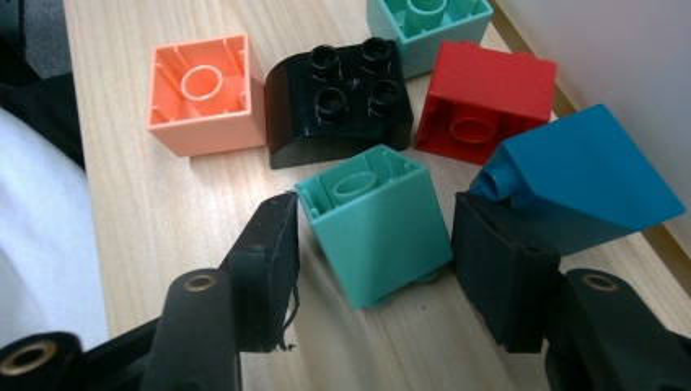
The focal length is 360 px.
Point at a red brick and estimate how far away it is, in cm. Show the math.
Pixel: (486, 98)
Edge pixels: (427, 90), (549, 120)
Apparent span = √((549 - 427)² + (120 - 90)²) = 126 px
True span ≈ 3.2 cm
Distance = focal length · true span / apparent span = 360 · 3.2 / 126 = 9.1 cm
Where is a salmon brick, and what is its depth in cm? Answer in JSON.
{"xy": [202, 93], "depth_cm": 11.6}
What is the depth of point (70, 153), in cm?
19.7
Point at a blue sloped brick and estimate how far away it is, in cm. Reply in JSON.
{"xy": [584, 175], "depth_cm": 8.3}
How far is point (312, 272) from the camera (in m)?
0.110
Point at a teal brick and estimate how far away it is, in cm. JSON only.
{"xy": [383, 245], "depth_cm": 8.2}
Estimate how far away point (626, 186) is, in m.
0.082
